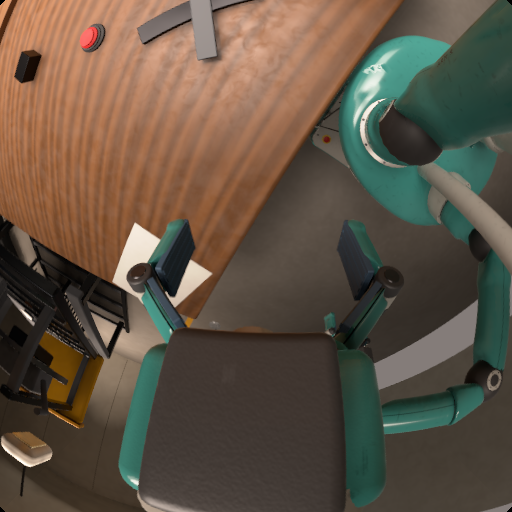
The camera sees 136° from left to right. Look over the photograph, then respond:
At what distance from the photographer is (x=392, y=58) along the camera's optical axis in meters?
0.247

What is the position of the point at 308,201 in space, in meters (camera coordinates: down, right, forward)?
(-0.370, 0.356, 1.404)

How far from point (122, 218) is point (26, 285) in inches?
69.62

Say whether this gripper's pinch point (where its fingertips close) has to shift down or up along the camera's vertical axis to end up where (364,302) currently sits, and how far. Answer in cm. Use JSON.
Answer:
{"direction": "down", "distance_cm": 3.4}

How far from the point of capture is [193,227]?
1.902 ft

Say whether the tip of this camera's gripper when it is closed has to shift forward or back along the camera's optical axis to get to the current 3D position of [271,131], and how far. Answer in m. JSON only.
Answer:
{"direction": "forward", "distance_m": 0.257}

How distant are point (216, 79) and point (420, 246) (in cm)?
196.8

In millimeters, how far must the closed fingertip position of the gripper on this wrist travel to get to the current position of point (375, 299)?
78

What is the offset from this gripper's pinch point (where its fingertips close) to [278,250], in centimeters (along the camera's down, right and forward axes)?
(-2.9, 17.4, 158.8)

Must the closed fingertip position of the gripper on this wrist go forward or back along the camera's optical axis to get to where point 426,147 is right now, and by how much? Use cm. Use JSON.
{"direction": "forward", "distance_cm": 6.2}

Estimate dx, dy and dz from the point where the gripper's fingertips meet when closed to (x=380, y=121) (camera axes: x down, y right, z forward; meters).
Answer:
(-0.183, 0.177, 0.102)

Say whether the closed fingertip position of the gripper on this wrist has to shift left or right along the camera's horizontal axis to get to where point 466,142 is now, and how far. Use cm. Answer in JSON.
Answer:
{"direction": "right", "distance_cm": 20.8}

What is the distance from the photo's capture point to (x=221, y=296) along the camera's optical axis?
2220mm

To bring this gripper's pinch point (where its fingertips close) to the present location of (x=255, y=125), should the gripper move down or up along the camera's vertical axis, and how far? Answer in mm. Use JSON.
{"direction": "up", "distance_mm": 252}

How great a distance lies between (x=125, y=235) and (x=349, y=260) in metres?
0.705

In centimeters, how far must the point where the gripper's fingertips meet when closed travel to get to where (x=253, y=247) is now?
159.2

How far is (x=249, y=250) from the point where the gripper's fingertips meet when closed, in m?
1.618

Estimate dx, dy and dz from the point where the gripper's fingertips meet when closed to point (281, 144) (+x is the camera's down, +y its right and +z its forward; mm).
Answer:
(-219, 47, 274)

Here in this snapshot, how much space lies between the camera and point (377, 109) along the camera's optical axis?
277 mm

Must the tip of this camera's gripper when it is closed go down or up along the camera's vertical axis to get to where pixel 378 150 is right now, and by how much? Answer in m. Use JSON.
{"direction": "up", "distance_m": 0.187}
